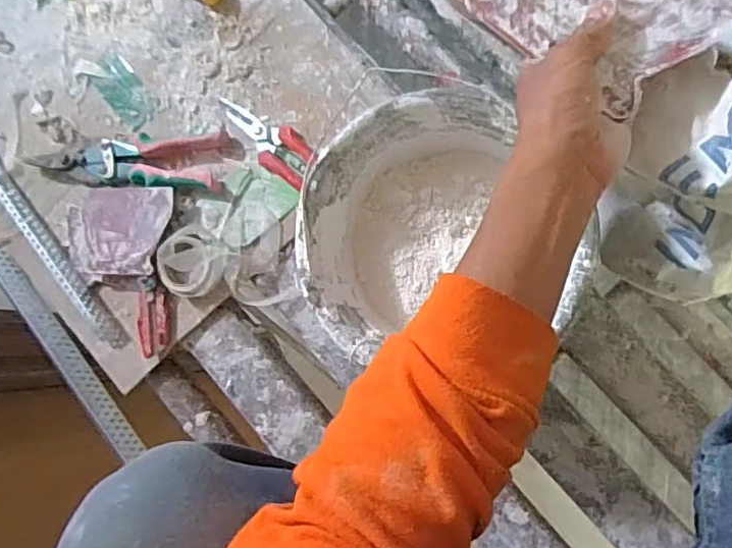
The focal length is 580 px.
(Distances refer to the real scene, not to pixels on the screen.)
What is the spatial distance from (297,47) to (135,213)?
26.2cm

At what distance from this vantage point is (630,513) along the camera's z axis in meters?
0.55

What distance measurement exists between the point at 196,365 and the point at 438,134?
0.40 meters

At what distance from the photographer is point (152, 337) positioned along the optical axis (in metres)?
0.70

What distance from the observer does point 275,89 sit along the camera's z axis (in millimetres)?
709

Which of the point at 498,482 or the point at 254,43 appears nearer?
the point at 498,482

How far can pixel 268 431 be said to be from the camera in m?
0.66

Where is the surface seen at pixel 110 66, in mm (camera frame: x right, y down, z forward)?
(-294, -245, 769)

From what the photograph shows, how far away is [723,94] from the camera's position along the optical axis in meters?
0.36

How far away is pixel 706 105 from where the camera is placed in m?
0.36

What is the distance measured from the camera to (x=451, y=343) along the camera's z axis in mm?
297

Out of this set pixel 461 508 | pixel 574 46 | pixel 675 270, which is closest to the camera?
pixel 461 508

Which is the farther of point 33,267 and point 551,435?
point 33,267

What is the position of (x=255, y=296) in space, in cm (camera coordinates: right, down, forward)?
(-11.8, 2.7, 68.6)

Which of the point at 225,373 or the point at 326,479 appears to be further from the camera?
the point at 225,373

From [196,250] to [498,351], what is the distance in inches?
18.42

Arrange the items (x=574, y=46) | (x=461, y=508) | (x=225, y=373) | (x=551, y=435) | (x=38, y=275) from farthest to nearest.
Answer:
(x=38, y=275), (x=225, y=373), (x=551, y=435), (x=574, y=46), (x=461, y=508)

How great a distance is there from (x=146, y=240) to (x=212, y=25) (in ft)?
0.86

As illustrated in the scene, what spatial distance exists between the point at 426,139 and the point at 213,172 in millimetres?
287

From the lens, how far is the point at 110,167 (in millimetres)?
731

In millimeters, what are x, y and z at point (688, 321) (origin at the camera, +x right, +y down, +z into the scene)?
(335, 49, 555)

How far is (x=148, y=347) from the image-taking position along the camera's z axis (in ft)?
2.32

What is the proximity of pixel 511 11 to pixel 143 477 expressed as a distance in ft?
1.16
